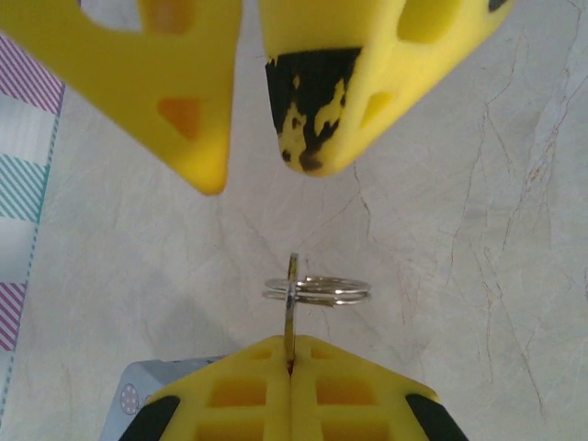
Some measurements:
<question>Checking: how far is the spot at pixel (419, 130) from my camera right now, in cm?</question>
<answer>22.3 cm.</answer>
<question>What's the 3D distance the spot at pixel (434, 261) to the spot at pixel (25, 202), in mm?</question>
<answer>556 mm.</answer>
